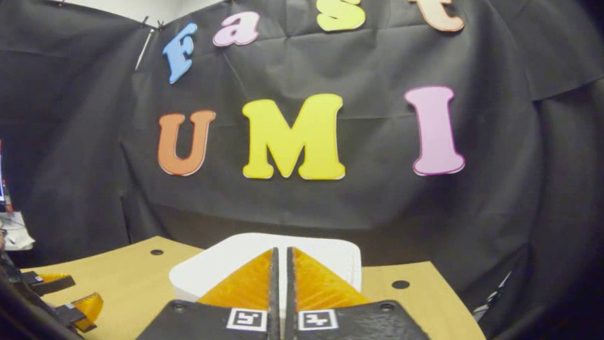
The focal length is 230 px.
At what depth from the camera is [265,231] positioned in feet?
2.489

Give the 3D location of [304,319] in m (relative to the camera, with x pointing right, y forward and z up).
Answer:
(0.002, 0.069, -0.066)

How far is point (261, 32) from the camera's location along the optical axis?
75.9cm

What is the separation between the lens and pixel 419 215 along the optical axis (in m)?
0.623

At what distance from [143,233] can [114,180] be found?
0.345 metres

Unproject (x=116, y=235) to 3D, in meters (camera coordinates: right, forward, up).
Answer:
(-0.944, 0.837, -0.419)

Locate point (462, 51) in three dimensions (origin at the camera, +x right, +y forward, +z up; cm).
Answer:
(54.9, 51.1, 42.1)

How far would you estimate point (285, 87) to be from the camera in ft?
2.400

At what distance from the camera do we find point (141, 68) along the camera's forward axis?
899 mm

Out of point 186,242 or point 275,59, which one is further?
point 186,242

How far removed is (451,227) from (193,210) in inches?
37.10

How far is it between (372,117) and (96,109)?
1.221m

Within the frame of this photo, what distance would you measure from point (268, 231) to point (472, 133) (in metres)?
0.765

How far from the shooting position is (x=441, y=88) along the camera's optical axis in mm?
561

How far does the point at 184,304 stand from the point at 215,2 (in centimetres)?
146.7

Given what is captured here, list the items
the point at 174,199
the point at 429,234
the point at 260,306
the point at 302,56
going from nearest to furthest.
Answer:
the point at 260,306
the point at 429,234
the point at 302,56
the point at 174,199

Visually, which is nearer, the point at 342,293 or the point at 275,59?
the point at 342,293

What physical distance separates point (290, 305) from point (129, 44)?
57.56 inches

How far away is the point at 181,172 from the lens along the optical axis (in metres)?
0.845

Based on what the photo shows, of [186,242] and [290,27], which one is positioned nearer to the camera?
[290,27]

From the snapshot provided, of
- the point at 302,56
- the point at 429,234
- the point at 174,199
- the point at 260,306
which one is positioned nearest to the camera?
the point at 260,306

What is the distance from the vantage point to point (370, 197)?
0.664 m

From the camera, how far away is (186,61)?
0.843 meters
